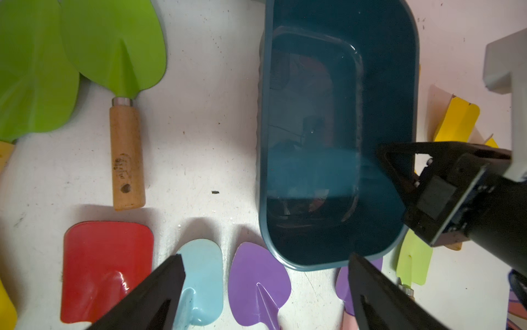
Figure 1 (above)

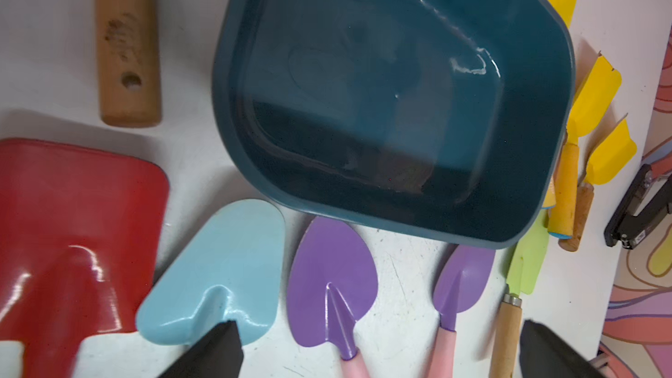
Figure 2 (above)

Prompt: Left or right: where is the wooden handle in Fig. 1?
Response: Left.

